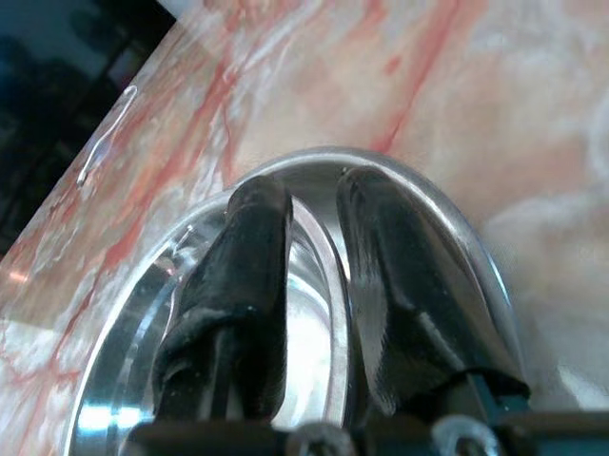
Subtracting the depth of pixel (507, 34) from that of pixel (84, 258) gives 24.5 cm.
Measured in 3D, the distance from pixel (344, 211) to pixel (293, 26) is 31.2 cm.
The range from the camera to pixel (293, 26) is 35.3 cm.
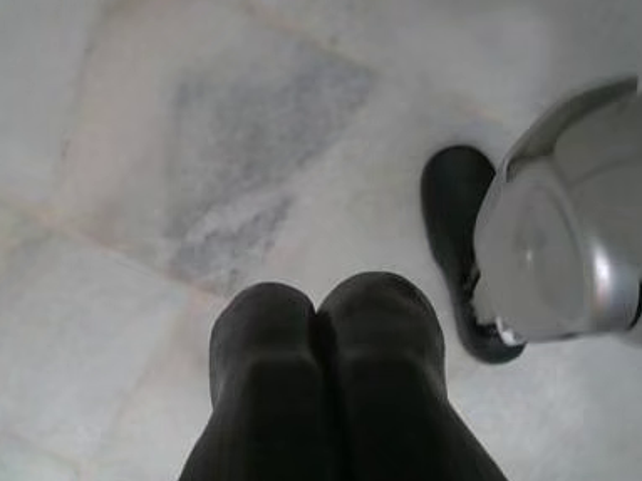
Measured in 3D, the distance from pixel (418, 134) to pixel (108, 41) is 28.4 cm.
The range from the camera to pixel (530, 398) is 62.2 cm.
